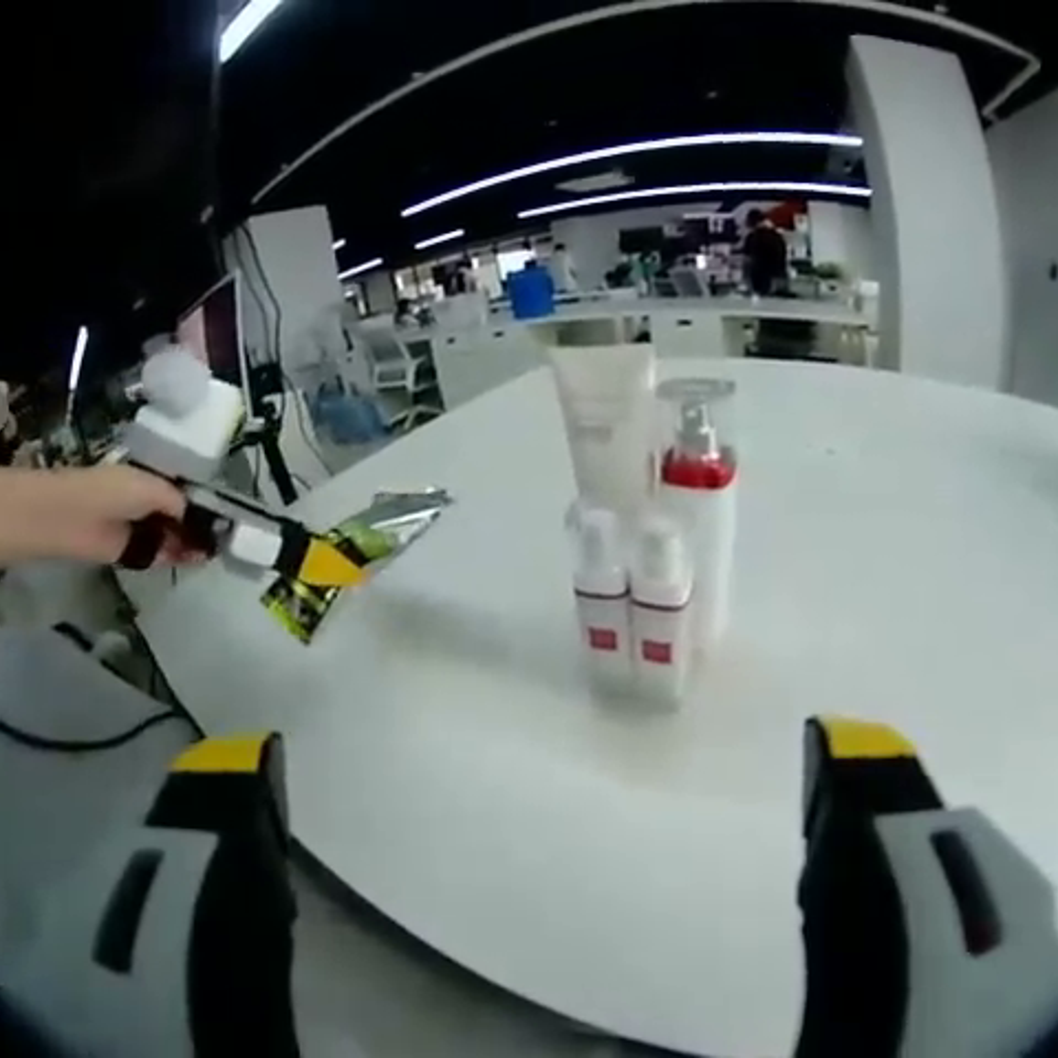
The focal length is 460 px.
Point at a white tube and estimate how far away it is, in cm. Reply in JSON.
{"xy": [602, 380], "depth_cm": 23.2}
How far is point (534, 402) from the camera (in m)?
0.883
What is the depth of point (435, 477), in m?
0.621
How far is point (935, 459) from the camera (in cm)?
43.6
